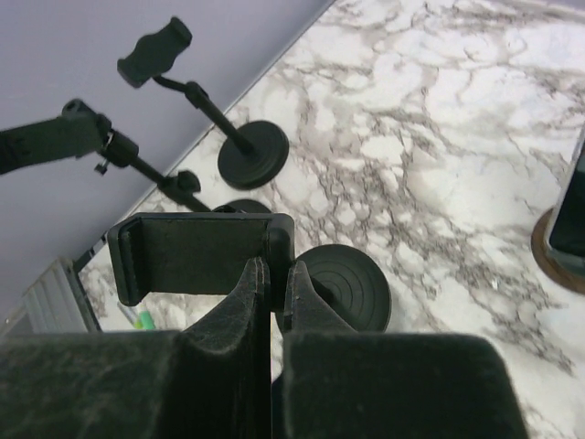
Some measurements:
Operator: How much further from the camera does the spot at column 368, row 99 appear to be than the spot at column 483, row 277?
Robot: Roughly 5.5 inches
Operator: From this vantage point, how far off is the spot at column 560, row 178?
Robot: Roughly 13.9 inches
Operator: Which is the far one, the spot at column 20, row 302 or the spot at column 560, row 377?
Robot: The spot at column 20, row 302
Operator: is the spot at column 337, row 357 further away than 0.54 inches from cam
Write 1 for yes and 0 for no.
Robot: 1
